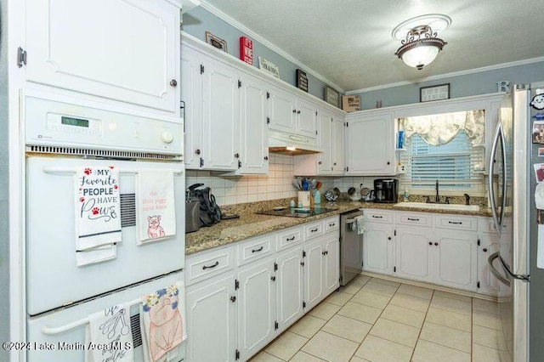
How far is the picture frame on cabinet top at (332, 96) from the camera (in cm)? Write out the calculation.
Endpoints: (326, 85), (339, 107)
Real span ≈ 36.0 cm
Apparent span = √((339 - 326)² + (107 - 85)²) = 26 px
Focal length ≈ 270 px
Distance from the camera = focal length × real span / apparent span = 270 × 36.0 / 26 = 373.8 cm
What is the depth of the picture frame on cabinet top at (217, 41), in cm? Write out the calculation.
Endpoints: (204, 36), (227, 47)
Real span ≈ 20.5 cm
Apparent span = √((227 - 204)² + (47 - 36)²) = 25 px
Distance from the camera = focal length × real span / apparent span = 270 × 20.5 / 25 = 221.4 cm
